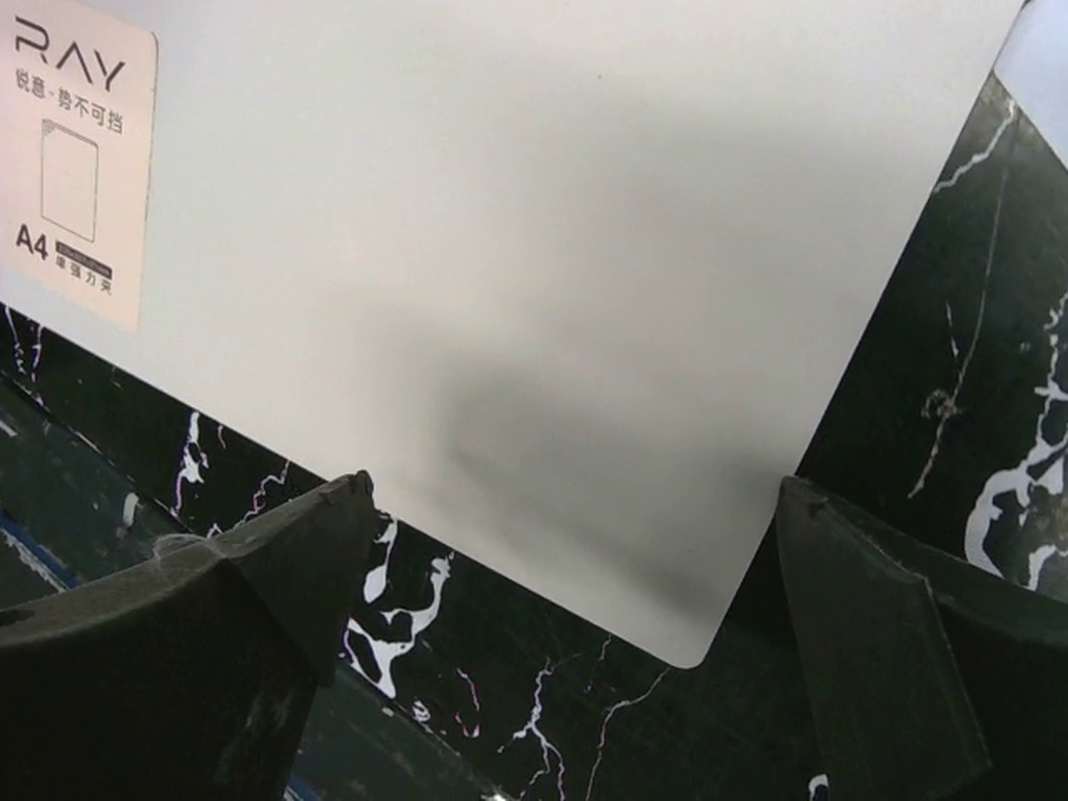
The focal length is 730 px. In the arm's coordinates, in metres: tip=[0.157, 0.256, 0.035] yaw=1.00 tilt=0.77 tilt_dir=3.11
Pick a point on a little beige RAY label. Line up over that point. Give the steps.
Little beige RAY label: at (72, 57)
Spot straight below the gripper: (609, 466)
Gap right in the image ≈ -0.141 m
Gap up in the image ≈ 0.098 m
Image right, in the arm's axes = (cos(yaw), sin(yaw)) = (cos(1.00), sin(1.00)) = (0.540, 0.841)
Image up, in the arm's axes = (-sin(yaw), cos(yaw)) = (-0.841, 0.540)
Move = gap right · image right + gap up · image up = -0.141 · (0.540, 0.841) + 0.098 · (-0.841, 0.540) = (-0.159, -0.066) m
Goal = tip + move = (0.157, 0.256) + (-0.159, -0.066) = (-0.002, 0.190) m
Distance to move = √((-0.159)² + (-0.066)²) = 0.172 m
Lined up already (within 0.02 m)? 0.172 ≥ 0.02, so no
